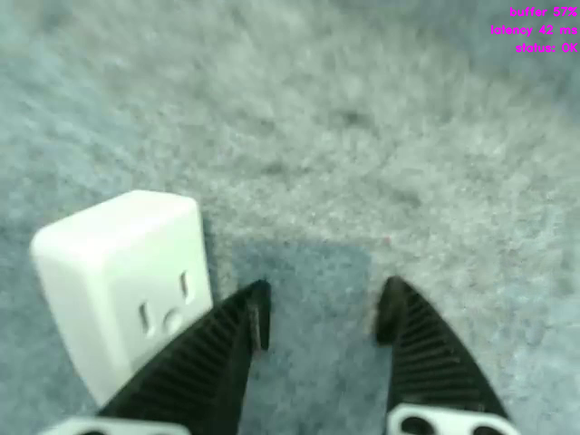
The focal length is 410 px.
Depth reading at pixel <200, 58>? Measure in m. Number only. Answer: 0.097
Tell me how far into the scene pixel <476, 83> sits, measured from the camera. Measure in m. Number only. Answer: 0.102
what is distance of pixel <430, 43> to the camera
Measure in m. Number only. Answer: 0.098
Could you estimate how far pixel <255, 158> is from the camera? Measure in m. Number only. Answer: 0.105
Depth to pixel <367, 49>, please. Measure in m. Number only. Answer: 0.098
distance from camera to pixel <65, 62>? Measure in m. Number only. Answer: 0.095
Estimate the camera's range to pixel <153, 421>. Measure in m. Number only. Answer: 0.076
